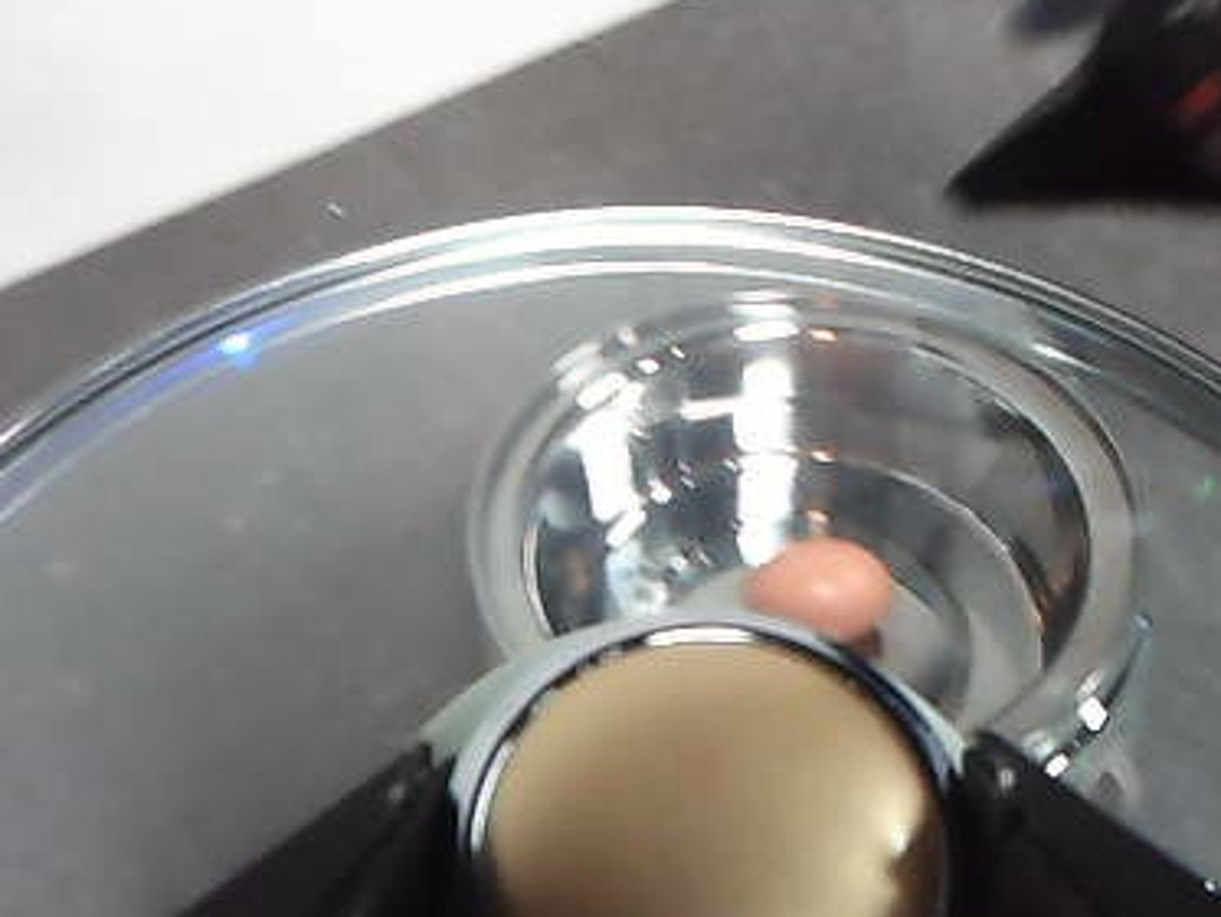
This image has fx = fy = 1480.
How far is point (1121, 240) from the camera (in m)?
0.797
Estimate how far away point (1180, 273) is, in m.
0.779
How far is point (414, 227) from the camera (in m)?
0.836
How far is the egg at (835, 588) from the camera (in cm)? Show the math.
Physical span ≈ 4.7 cm
Edge pixels: (767, 562), (887, 608)
Span in pixels = sqrt((887 - 767)^2 + (608 - 562)^2) = 129 px
Depth = focal length * physical span / span in pixels = 1480 * 4.7 / 129 = 53.9 cm
